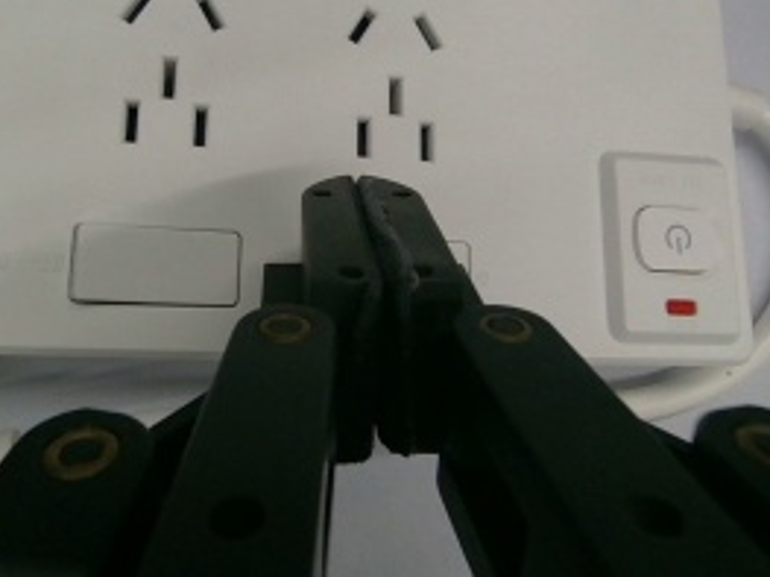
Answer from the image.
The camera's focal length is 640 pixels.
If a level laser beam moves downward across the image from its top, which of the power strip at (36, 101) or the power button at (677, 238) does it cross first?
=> the power strip
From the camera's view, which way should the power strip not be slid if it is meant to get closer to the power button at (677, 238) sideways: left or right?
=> left
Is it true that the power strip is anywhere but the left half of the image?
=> no
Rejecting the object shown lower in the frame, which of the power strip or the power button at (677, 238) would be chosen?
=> the power strip
